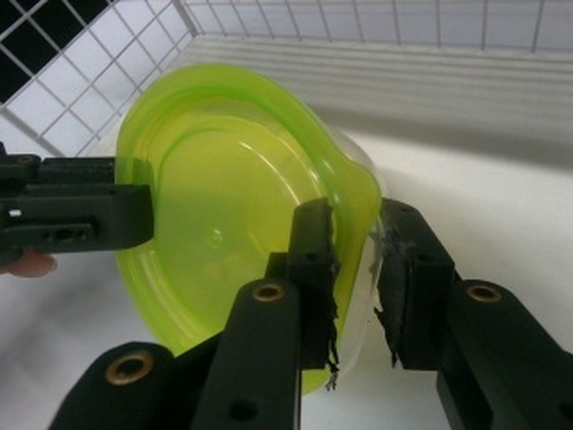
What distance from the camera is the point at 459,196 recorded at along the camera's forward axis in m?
0.168

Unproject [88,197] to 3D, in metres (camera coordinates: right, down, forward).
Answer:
(-0.057, -0.005, 0.117)

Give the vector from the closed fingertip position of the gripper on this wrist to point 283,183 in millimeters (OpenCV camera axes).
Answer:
(-18, -16, 4)

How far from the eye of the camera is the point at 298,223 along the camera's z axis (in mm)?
91

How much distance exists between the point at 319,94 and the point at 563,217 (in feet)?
0.492

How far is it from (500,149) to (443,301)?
0.131 meters

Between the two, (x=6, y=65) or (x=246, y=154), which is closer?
(x=246, y=154)

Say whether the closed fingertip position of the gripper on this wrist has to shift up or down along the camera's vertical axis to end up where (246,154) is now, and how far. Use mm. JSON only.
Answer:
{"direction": "up", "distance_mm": 26}

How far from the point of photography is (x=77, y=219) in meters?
0.119

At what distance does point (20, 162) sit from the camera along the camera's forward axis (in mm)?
157

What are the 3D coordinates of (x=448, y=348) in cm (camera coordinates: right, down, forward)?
(3.1, 2.5, 7.2)

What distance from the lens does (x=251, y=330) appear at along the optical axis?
0.062 meters

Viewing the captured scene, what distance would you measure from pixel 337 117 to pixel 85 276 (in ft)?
0.592

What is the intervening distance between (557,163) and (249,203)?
0.134m

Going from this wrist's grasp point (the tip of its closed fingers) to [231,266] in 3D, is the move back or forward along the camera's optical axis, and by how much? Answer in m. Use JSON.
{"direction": "forward", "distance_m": 0.023}

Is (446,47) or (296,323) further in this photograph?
(446,47)

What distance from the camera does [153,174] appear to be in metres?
0.150

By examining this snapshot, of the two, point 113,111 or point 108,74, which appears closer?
point 113,111

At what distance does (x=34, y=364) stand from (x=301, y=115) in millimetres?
211

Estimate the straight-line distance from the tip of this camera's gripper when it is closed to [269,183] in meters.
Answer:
0.028

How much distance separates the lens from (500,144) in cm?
17.5

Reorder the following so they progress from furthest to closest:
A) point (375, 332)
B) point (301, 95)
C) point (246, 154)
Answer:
point (301, 95)
point (375, 332)
point (246, 154)

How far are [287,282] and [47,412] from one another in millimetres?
194

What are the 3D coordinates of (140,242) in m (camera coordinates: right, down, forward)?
(-0.049, 0.009, 0.135)

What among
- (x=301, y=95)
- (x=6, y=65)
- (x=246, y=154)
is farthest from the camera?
(x=6, y=65)

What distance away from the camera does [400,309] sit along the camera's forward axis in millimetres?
77

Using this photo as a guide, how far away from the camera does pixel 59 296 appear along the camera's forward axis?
9.61 inches
